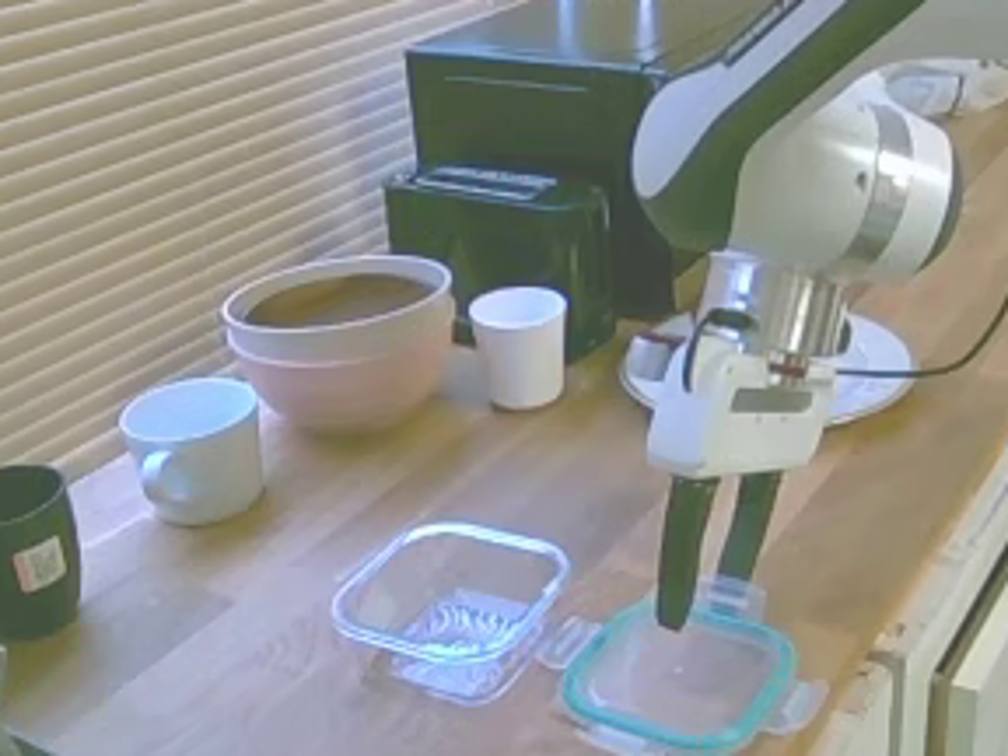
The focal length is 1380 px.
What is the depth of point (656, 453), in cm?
78.6
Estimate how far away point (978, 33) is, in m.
0.574
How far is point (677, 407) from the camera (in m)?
0.779
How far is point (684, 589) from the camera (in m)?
0.830
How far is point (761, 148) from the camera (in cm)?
67.7
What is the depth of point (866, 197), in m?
0.718
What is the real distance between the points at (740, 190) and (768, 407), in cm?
19.0
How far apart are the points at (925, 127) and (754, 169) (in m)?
0.114
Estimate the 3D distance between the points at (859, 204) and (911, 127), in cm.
5.6
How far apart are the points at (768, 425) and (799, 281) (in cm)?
9.6
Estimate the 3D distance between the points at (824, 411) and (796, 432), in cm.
4.0
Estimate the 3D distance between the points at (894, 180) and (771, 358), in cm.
15.2
